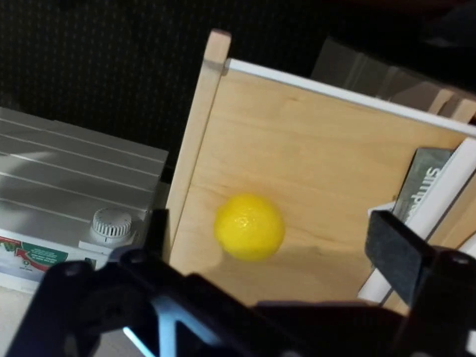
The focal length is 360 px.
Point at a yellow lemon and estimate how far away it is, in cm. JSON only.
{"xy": [250, 223], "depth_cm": 35.6}
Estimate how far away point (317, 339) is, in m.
0.085
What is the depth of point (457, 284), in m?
0.098
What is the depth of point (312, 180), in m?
0.380
